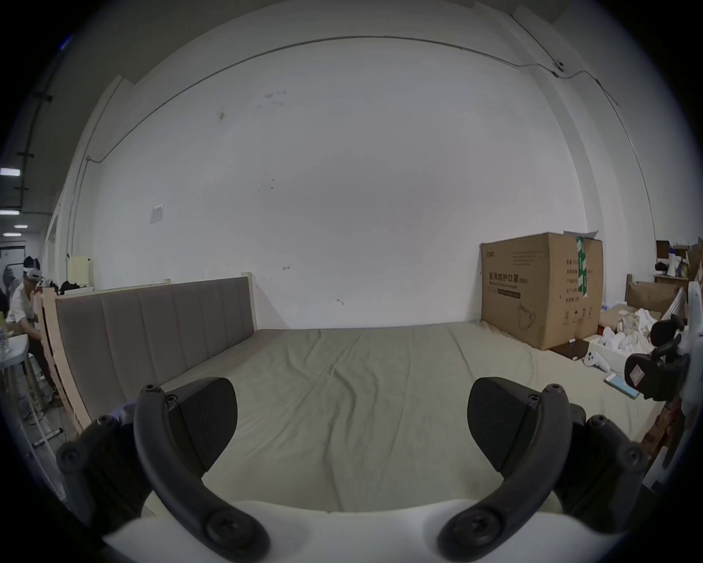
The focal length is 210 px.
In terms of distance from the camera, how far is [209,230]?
1.290 m

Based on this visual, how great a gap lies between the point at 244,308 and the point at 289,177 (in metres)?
0.888

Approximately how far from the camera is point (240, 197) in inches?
49.63

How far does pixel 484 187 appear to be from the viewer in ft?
3.747

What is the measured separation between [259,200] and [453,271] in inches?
53.46

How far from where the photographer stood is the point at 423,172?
46.23 inches

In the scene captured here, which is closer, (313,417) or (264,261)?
(313,417)

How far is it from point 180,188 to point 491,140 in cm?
254.2

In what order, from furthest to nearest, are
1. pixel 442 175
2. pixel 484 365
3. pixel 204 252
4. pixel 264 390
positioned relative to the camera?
1. pixel 204 252
2. pixel 442 175
3. pixel 484 365
4. pixel 264 390

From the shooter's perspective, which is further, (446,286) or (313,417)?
(446,286)

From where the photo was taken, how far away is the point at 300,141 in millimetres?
1212

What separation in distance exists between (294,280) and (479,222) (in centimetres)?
126.2

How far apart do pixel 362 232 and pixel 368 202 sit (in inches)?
7.65

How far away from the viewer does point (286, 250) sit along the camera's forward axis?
1.277 m

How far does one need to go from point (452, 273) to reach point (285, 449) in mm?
1244

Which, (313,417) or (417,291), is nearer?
(313,417)

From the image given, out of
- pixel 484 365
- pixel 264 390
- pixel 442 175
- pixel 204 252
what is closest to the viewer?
pixel 264 390

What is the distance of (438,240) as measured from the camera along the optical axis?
120.9cm

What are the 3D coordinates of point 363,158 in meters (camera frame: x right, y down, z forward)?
(0.073, -0.803, 1.196)

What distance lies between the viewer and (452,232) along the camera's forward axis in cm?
119.7

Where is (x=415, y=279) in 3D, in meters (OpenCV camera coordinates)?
(0.392, -0.020, 1.238)

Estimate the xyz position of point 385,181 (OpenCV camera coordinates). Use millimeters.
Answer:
(209, -629, 1201)

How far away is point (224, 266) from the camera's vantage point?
1306mm
